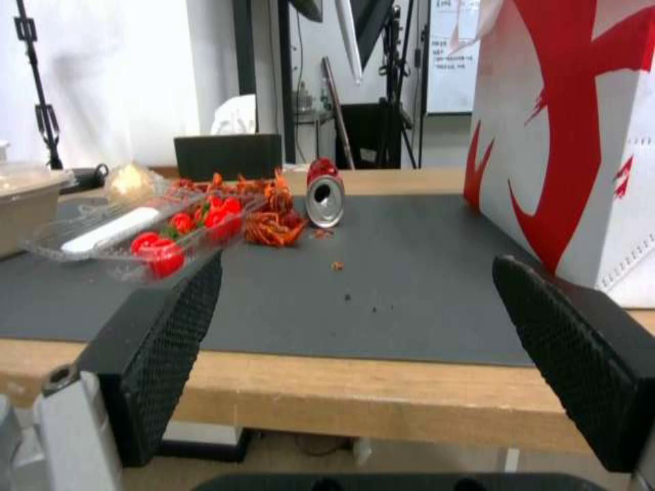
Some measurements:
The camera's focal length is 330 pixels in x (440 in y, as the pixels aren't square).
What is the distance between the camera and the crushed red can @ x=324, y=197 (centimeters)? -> 46.4 centimeters
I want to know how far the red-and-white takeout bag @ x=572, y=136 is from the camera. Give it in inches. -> 10.7 inches
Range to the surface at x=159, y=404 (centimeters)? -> 8.2 centimeters
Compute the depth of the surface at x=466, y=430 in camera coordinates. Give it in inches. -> 7.4 inches
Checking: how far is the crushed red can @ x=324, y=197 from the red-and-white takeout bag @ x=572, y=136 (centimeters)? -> 28.4 centimeters
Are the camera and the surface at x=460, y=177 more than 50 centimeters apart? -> Yep
